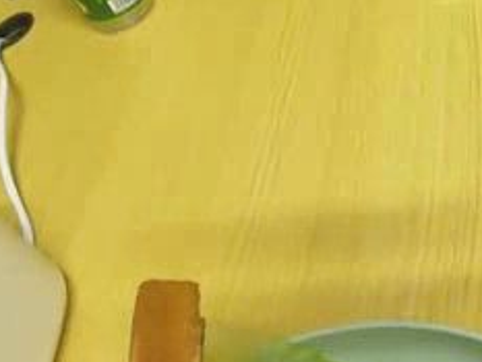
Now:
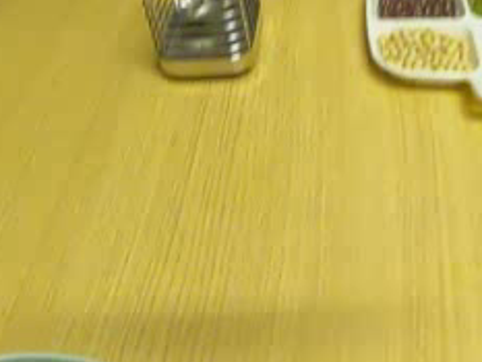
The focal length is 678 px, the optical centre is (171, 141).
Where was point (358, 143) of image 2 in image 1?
out of view
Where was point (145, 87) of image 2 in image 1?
[398, 1]
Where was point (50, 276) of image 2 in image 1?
[349, 220]
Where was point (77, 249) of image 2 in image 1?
[374, 187]
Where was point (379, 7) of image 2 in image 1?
out of view
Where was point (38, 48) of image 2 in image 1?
out of view
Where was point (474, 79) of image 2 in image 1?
out of view
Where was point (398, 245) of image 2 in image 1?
out of view
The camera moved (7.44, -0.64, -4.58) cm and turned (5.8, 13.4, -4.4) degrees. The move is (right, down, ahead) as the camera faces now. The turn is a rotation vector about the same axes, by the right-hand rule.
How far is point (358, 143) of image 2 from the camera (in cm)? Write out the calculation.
In image 1: out of view, so can't triangulate
Depth by eye ≈ 41.4 cm
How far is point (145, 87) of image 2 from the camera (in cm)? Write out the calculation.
In image 1: (398, 1)
Lens distortion: too large to triangulate
Depth by eye ≈ 51.3 cm
